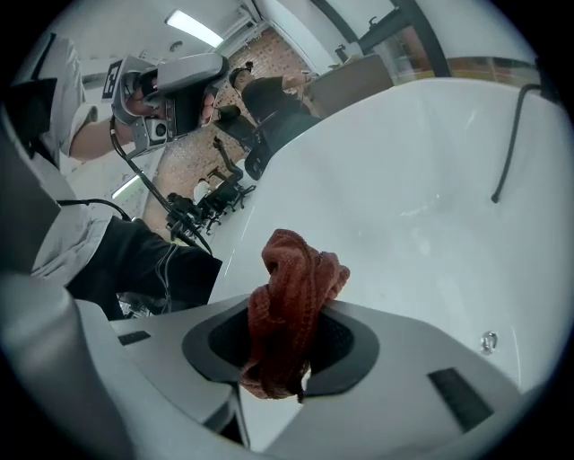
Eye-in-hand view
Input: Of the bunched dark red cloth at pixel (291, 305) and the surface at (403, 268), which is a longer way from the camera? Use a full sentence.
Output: Depth comparison of the bunched dark red cloth at pixel (291, 305) and the surface at (403, 268): the farther is the surface at (403, 268).
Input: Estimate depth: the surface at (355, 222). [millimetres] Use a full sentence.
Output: The estimated depth of the surface at (355, 222) from the camera is 491 millimeters.
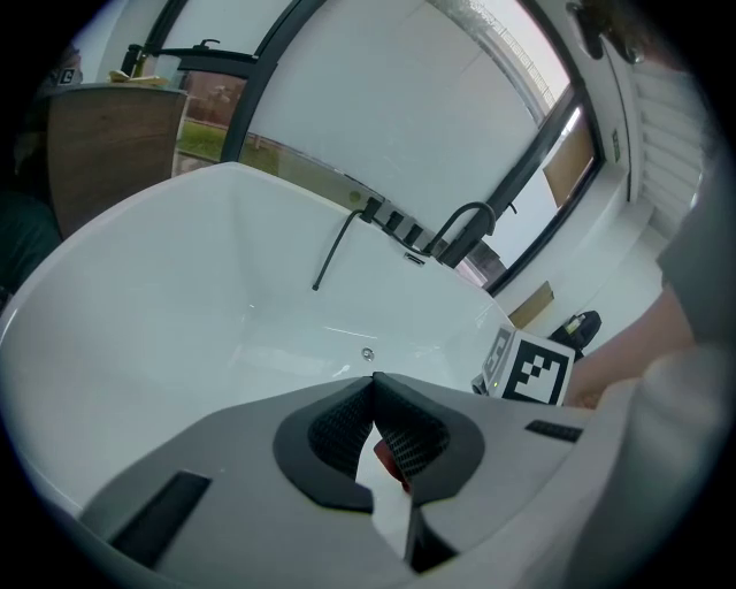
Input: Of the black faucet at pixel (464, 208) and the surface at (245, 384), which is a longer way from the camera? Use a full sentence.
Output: Depth comparison of the black faucet at pixel (464, 208) and the surface at (245, 384): the farther is the black faucet at pixel (464, 208).
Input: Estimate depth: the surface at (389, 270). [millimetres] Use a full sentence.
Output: The estimated depth of the surface at (389, 270) from the camera is 652 millimeters.
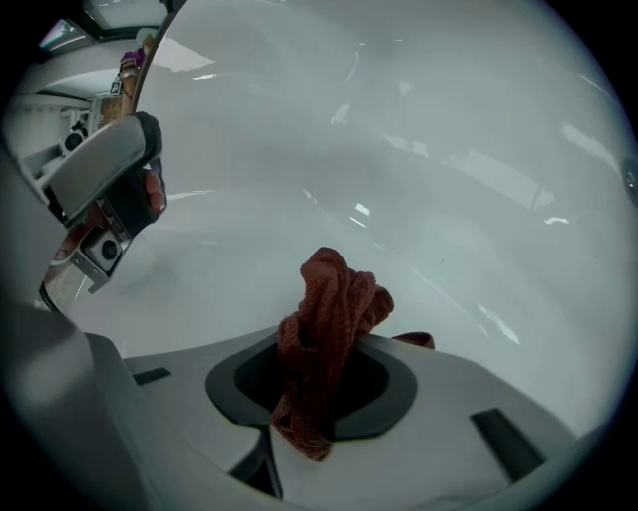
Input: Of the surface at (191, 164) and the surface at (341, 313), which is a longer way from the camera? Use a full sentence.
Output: Depth comparison of the surface at (191, 164) and the surface at (341, 313): the farther is the surface at (191, 164).
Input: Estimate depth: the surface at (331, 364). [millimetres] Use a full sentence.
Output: The estimated depth of the surface at (331, 364) from the camera is 75 millimeters.
